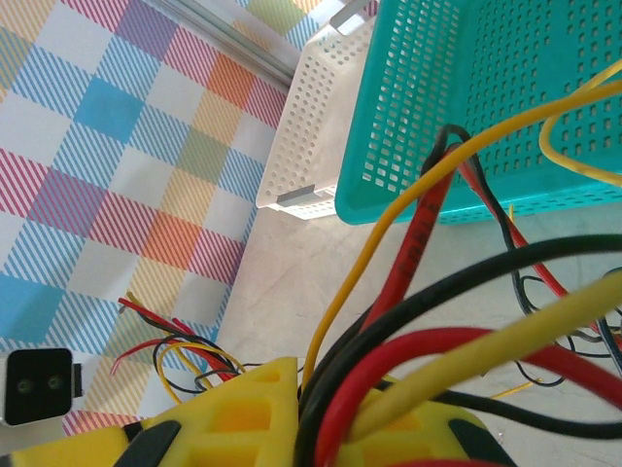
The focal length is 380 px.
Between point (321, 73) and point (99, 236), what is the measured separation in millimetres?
452

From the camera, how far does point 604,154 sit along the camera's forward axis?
173 mm

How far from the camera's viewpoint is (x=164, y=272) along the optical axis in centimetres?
68.9

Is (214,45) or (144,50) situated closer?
(144,50)

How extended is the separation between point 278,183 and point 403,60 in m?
0.240

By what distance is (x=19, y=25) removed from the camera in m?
0.584

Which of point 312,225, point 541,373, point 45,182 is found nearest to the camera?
point 541,373

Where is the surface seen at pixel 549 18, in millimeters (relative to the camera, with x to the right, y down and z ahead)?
(221, -196, 344)

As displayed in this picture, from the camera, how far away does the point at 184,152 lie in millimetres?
720

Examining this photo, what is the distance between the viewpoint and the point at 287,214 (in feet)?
2.057

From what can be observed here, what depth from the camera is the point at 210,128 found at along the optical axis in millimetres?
752

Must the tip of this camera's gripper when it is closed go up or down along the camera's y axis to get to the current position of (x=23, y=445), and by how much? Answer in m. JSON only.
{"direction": "down", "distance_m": 0.081}

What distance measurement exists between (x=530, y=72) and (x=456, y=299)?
0.214 meters

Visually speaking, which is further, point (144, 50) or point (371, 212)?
point (144, 50)

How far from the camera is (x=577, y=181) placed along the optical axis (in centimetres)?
17.7

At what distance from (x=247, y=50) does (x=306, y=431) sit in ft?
2.755

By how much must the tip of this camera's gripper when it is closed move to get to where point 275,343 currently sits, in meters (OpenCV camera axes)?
(-0.044, 0.114, 0.430)

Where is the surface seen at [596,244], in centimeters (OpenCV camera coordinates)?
(4.7, 0.2, 6.1)

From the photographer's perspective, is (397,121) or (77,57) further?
(77,57)

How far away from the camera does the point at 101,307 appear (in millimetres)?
627

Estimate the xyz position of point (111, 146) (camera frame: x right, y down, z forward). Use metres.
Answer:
(-0.333, -0.151, 0.648)

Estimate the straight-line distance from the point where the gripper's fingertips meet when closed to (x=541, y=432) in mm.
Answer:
229

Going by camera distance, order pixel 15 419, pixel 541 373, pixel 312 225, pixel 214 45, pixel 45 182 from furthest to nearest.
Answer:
pixel 214 45, pixel 45 182, pixel 312 225, pixel 541 373, pixel 15 419

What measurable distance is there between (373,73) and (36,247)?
0.553 metres

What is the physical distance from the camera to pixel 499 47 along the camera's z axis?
379mm

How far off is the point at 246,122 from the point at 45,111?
353 millimetres

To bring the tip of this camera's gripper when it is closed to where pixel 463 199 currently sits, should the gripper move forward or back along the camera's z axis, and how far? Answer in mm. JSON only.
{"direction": "forward", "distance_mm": 133}
